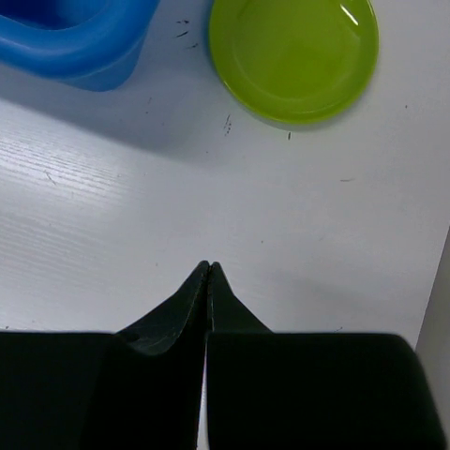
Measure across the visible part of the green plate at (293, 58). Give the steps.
Actual span ≈ 14.6 cm
Opposite edges: (213, 62), (376, 62)
Span in the image = 376 - 213 = 163 px
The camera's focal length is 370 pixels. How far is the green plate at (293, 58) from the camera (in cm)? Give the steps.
Distance from the camera = focal length · actual span / span in the image = 370 · 14.6 / 163 = 33.1 cm
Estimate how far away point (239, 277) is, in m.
0.329
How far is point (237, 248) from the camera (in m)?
0.328
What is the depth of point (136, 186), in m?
0.318
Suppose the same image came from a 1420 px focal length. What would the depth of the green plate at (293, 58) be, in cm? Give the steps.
Distance from the camera = focal length · actual span / span in the image = 1420 · 14.6 / 163 = 127.2 cm
